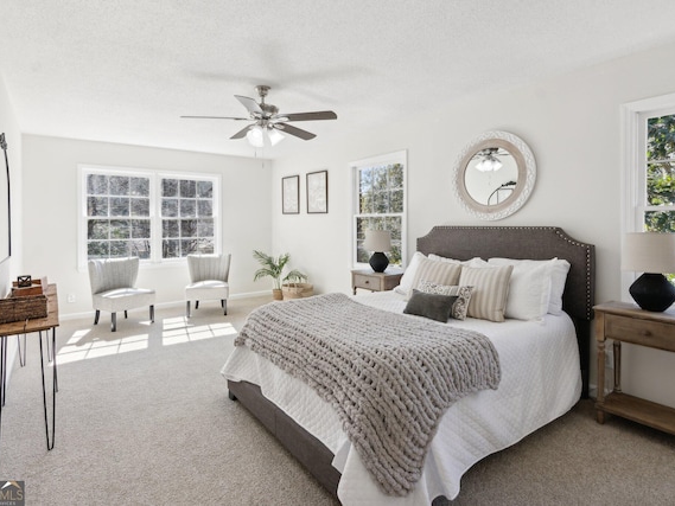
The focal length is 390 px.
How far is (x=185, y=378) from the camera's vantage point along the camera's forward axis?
133 inches

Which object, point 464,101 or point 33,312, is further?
point 464,101

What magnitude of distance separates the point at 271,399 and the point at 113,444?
998 millimetres

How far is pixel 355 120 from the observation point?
4.55 metres

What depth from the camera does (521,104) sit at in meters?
3.48

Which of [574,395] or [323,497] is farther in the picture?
[574,395]

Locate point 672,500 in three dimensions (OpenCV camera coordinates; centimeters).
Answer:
(162, 120, 193)

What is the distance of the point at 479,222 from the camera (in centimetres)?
381

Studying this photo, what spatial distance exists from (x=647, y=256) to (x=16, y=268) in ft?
19.1

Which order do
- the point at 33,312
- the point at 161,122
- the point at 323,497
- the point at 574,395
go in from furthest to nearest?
the point at 161,122, the point at 574,395, the point at 33,312, the point at 323,497

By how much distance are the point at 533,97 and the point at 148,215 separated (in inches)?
211

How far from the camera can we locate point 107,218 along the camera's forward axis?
5.68 m

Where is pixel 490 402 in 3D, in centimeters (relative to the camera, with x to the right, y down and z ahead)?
(84, 82, 216)

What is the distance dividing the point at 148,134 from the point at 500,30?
4362mm

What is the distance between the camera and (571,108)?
316 centimetres

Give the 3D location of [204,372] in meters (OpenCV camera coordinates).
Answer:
(-1.21, 1.09, 3.53)

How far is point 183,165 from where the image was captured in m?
6.22

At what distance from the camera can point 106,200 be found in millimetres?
5683

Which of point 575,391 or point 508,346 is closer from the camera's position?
point 508,346

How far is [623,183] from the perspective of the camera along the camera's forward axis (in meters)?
2.88

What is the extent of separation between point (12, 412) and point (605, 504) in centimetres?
368

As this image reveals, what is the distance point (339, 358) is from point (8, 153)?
3768mm

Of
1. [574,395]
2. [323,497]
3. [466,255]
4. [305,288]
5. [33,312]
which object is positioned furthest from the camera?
[305,288]
